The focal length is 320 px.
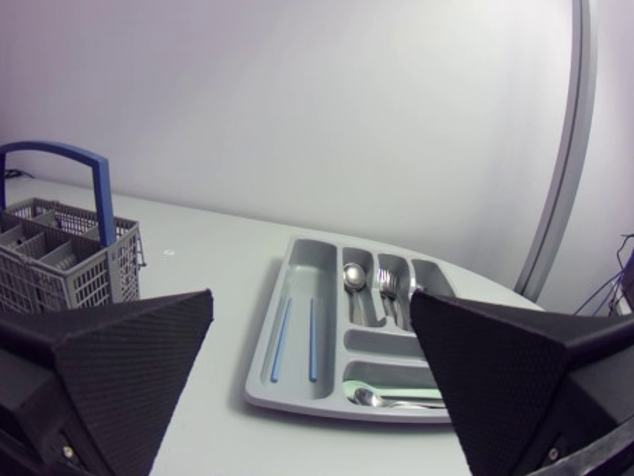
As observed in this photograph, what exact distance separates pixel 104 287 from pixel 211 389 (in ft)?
0.502

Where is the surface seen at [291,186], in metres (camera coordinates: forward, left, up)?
(0.786, 0.065, 0.129)

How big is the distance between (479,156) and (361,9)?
48.8 cm

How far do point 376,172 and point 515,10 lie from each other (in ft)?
2.124

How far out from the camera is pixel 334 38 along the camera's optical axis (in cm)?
65.1

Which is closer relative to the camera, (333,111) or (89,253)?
(89,253)

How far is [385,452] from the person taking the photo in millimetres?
250

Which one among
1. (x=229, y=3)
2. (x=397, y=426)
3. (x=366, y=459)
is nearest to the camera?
(x=366, y=459)

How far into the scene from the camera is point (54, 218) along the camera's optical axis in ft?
1.084

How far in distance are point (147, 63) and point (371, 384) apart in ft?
2.808

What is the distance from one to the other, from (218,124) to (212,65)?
0.500 feet

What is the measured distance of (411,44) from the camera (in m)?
0.653

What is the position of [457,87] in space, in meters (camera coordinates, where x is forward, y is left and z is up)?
(0.691, -0.361, 0.377)

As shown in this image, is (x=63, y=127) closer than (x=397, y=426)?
No

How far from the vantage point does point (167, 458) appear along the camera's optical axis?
20.0cm

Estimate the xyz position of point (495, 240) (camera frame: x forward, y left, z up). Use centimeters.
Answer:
(84.6, -53.2, -1.5)

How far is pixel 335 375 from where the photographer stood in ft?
0.978

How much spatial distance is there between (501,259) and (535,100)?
19.28 inches

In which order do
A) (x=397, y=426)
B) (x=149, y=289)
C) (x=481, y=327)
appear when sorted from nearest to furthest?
(x=481, y=327) < (x=397, y=426) < (x=149, y=289)

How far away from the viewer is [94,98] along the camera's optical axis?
26.72 inches

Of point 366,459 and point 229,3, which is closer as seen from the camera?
point 366,459

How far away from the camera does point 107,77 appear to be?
65.9 cm

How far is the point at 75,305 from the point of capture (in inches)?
8.99
